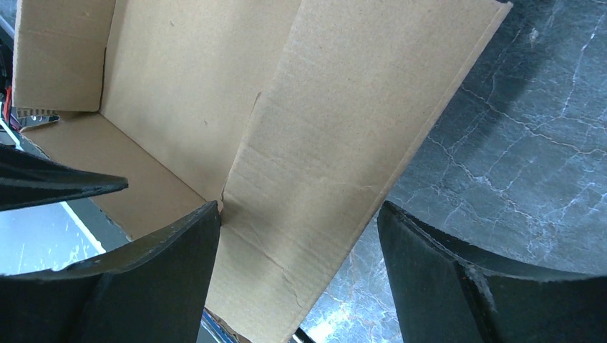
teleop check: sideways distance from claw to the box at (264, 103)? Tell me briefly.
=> Roughly 1.4 cm left for the box.
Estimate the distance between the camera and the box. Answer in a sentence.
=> The camera is 12.6 cm from the box.
